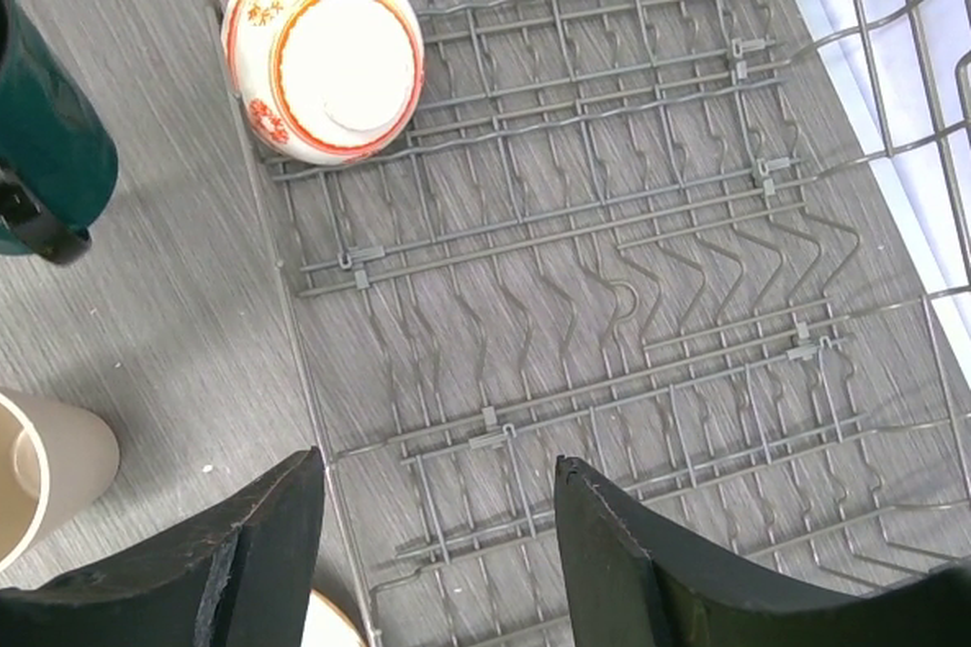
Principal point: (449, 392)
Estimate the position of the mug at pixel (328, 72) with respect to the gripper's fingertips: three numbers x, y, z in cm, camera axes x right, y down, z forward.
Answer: -5.7, -17.5, 16.4
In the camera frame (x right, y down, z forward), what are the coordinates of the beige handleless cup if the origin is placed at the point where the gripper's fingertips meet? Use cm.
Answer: -25.0, 2.3, 22.0
